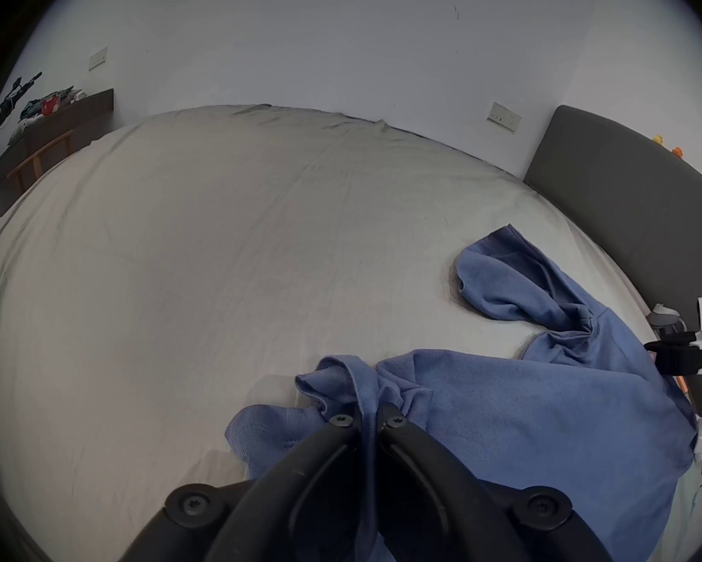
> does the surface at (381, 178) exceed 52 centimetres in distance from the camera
No.
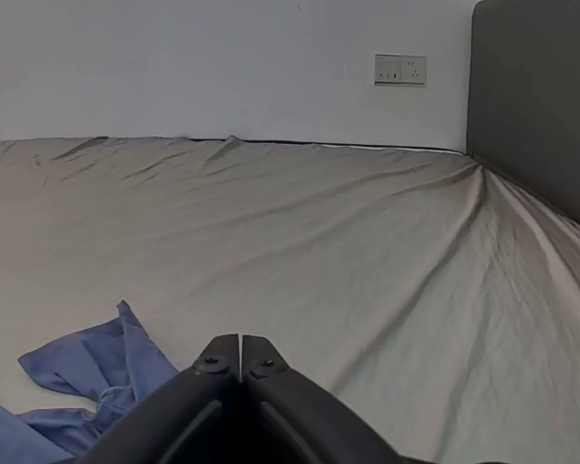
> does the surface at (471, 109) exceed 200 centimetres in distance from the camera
No.
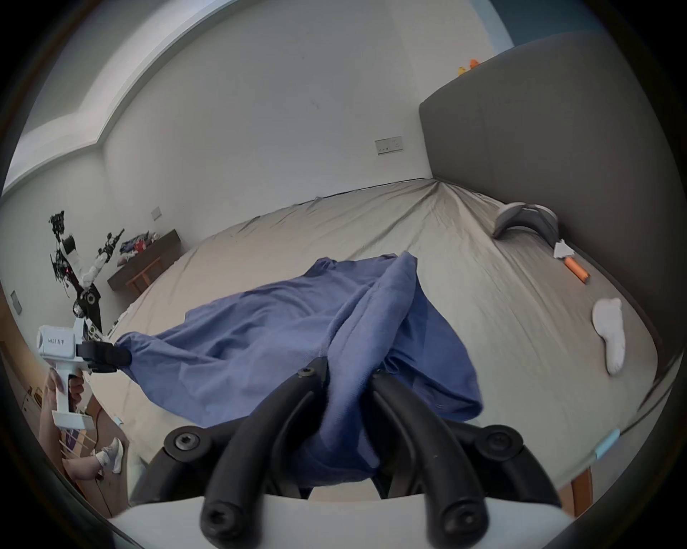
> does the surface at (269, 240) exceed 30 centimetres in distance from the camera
Yes.
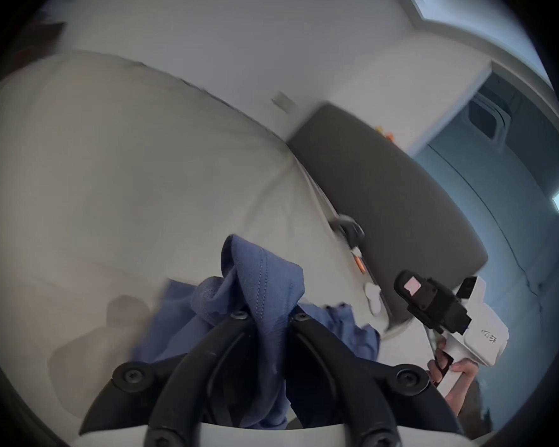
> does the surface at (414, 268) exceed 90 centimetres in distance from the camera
No.
